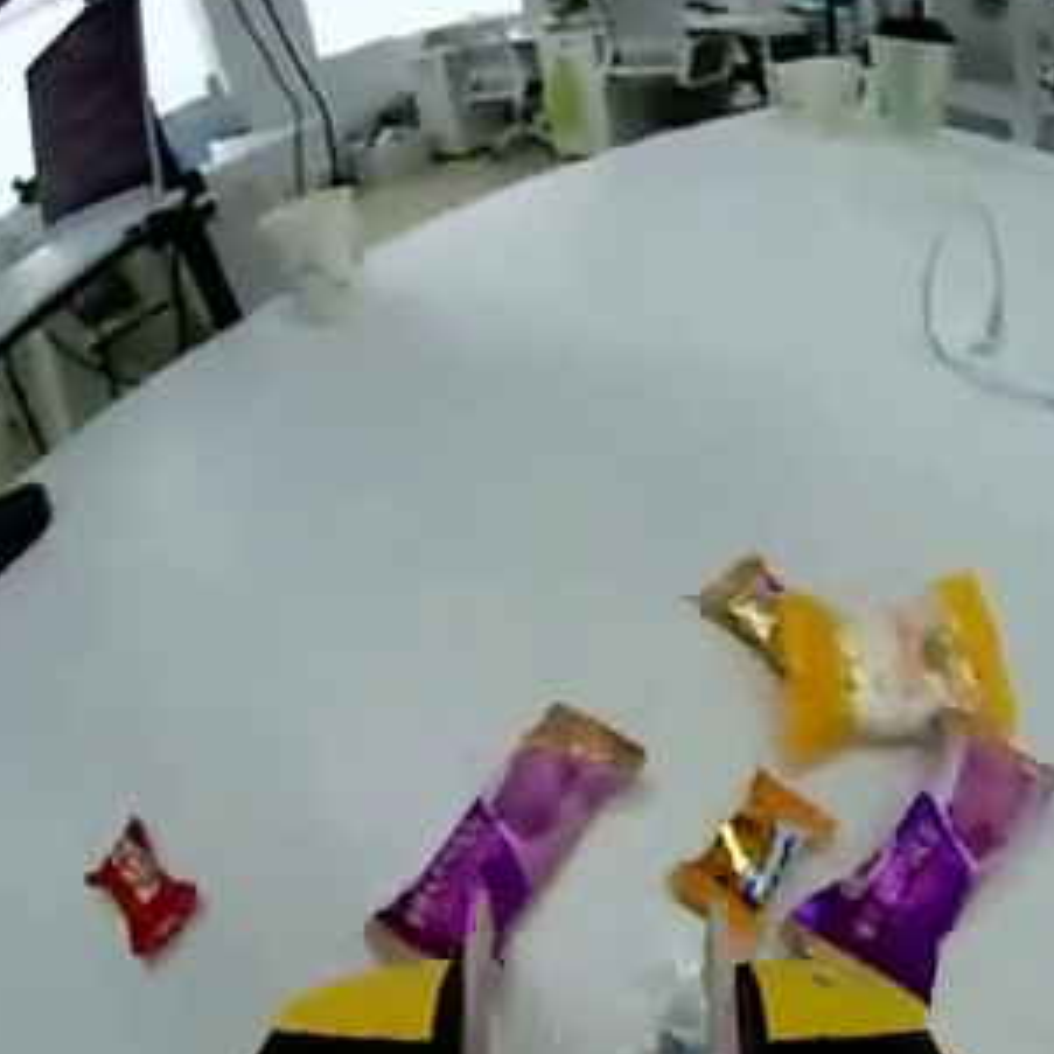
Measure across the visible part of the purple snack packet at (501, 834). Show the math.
Real span ≈ 2.8 cm
Edge pixels: (470, 808), (550, 876)
Span in pixels = √((550 − 470)² + (876 − 808)²) = 105 px
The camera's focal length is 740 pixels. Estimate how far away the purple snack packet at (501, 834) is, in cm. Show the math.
Distance from the camera = focal length × real span / span in pixels = 740 × 2.8 / 105 = 19.7 cm
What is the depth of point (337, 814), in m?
0.213
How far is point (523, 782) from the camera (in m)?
0.195
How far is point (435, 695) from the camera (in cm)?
23.9
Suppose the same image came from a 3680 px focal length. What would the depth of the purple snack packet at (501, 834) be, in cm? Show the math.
Distance from the camera = focal length × real span / span in pixels = 3680 × 2.8 / 105 = 98.1 cm
